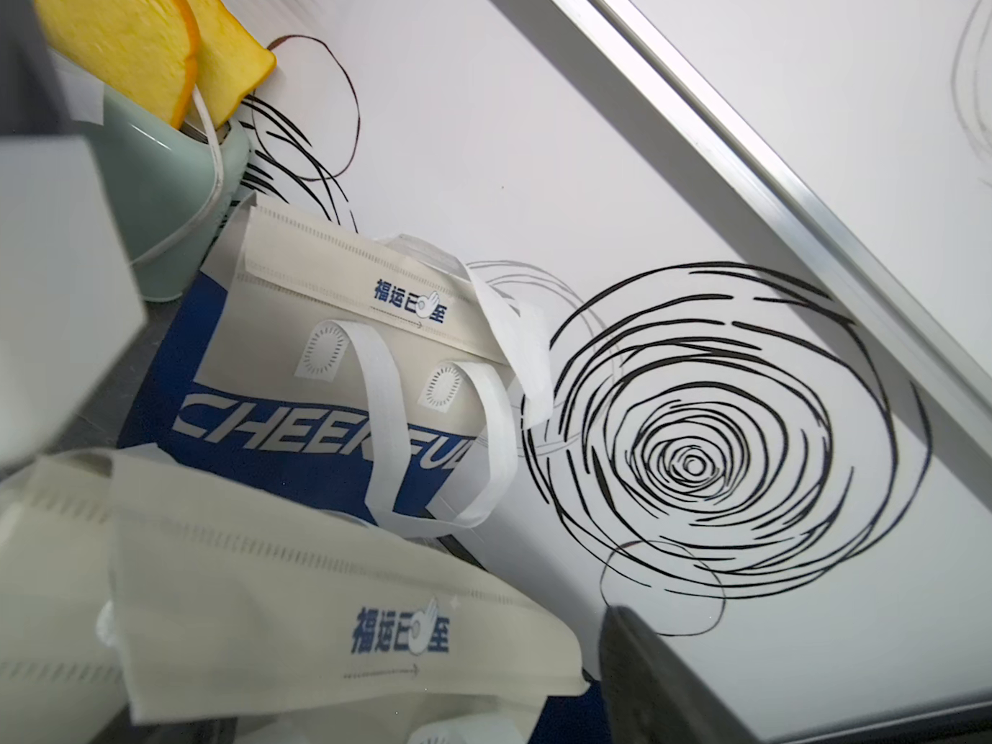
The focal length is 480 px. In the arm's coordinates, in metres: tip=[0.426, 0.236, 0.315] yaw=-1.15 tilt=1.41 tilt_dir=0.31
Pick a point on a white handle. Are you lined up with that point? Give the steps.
White handle: pixel (373, 355)
Spot straight below the gripper: (350, 686)
Error right in the image ~ 0.005 m
Error up in the image ~ 0.143 m
Image right, in the arm's axes = (cos(yaw), sin(yaw)) = (cos(-1.15), sin(-1.15)) = (0.408, -0.913)
Image up, in the arm's axes = (-sin(yaw), cos(yaw)) = (0.913, 0.408)
Move = error right * image right + error up * image up = 0.005 * (0.408, -0.913) + 0.143 * (0.913, 0.408) = (0.133, 0.054) m
New position = tip + move = (0.426, 0.236) + (0.133, 0.054) = (0.559, 0.290) m
Length of the move = sqrt(0.133**2 + 0.054**2) = 0.144 m
Lined up (within 0.02 m)? 0.144 >= 0.02, so no
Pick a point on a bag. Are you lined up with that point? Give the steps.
Bag: pixel (330, 373)
Spot straight below the gripper: (350, 686)
Error right in the image ~ -0.004 m
Error up in the image ~ 0.157 m
Image right, in the arm's axes = (cos(yaw), sin(yaw)) = (cos(-1.15), sin(-1.15)) = (0.408, -0.913)
Image up, in the arm's axes = (-sin(yaw), cos(yaw)) = (0.913, 0.408)
Move = error right * image right + error up * image up = -0.004 * (0.408, -0.913) + 0.157 * (0.913, 0.408) = (0.142, 0.068) m
New position = tip + move = (0.426, 0.236) + (0.142, 0.068) = (0.568, 0.304) m
Length of the move = sqrt(0.142**2 + 0.068**2) = 0.157 m
Lined up (within 0.02 m)? 0.157 >= 0.02, so no
